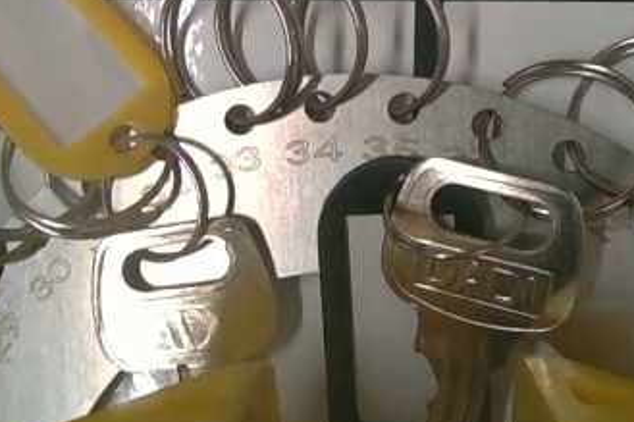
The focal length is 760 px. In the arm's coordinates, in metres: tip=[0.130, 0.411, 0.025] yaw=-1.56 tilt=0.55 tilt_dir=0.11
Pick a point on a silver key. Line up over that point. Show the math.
Silver key: pixel (480, 276)
Going straight down, the gripper lands at: (400, 378)
Gap right in the image ≈ 0.011 m
Gap up in the image ≈ 0.015 m
Image right, in the arm's axes = (cos(yaw), sin(yaw)) = (cos(-1.56), sin(-1.56)) = (0.011, -1.000)
Image up, in the arm's axes = (-sin(yaw), cos(yaw)) = (1.000, 0.011)
Move = gap right · image right + gap up · image up = 0.011 · (0.011, -1.000) + 0.015 · (1.000, 0.011) = (0.015, -0.011) m
Goal = tip + move = (0.130, 0.411) + (0.015, -0.011) = (0.145, 0.400) m
Distance to move = √(0.015² + (-0.011)²) = 0.019 m
Lined up already (within 0.02 m)? 0.019 < 0.02, so yes
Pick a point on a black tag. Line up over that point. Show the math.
Black tag: pixel (342, 421)
Going straight down, the gripper lands at: (400, 378)
Gap right in the image ≈ -0.008 m
Gap up in the image ≈ -0.005 m
Image right, in the arm's axes = (cos(yaw), sin(yaw)) = (cos(-1.56), sin(-1.56)) = (0.011, -1.000)
Image up, in the arm's axes = (-sin(yaw), cos(yaw)) = (1.000, 0.011)
Move = gap right · image right + gap up · image up = -0.008 · (0.011, -1.000) + (-0.005) · (1.000, 0.011) = (-0.005, 0.008) m
Goal = tip + move = (0.130, 0.411) + (-0.005, 0.008) = (0.125, 0.419) m
Distance to move = √((-0.005)² + 0.008²) = 0.009 m
Lined up already (within 0.02 m)? 0.009 < 0.02, so yes
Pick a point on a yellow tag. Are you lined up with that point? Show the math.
Yellow tag: pixel (24, 35)
Going straight down, the gripper lands at: (400, 378)
Gap right in the image ≈ -0.053 m
Gap up in the image ≈ 0.049 m
Image right, in the arm's axes = (cos(yaw), sin(yaw)) = (cos(-1.56), sin(-1.56)) = (0.011, -1.000)
Image up, in the arm's axes = (-sin(yaw), cos(yaw)) = (1.000, 0.011)
Move = gap right · image right + gap up · image up = -0.053 · (0.011, -1.000) + 0.049 · (1.000, 0.011) = (0.048, 0.054) m
Goal = tip + move = (0.130, 0.411) + (0.048, 0.054) = (0.178, 0.465) m
Distance to move = √(0.048² + 0.054²) = 0.072 m
Lined up (within 0.02 m)? 0.072 ≥ 0.02, so no
